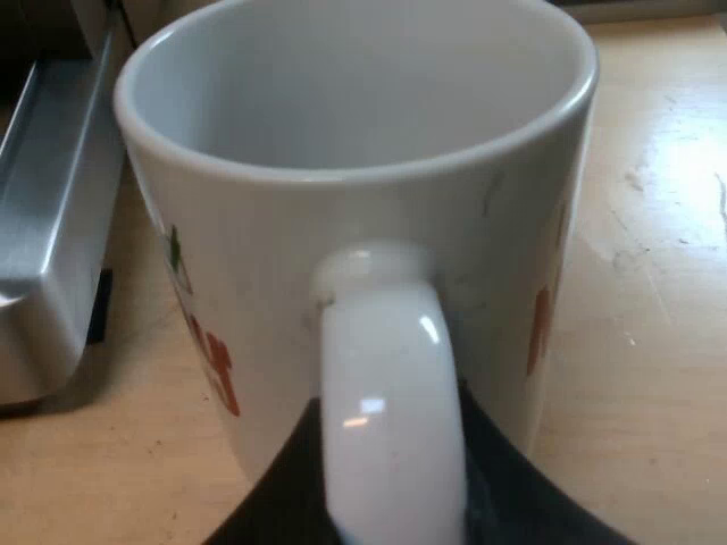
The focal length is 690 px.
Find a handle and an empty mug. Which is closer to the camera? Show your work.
Handle: pixel (386, 386), depth ~ 7.9 cm
Empty mug: pixel (352, 136), depth ~ 16.4 cm
Compare the depths: 7.9 < 16.4
Closer to the camera: handle
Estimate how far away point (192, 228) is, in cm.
10.4
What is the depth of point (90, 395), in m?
0.241
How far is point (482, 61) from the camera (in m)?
0.143
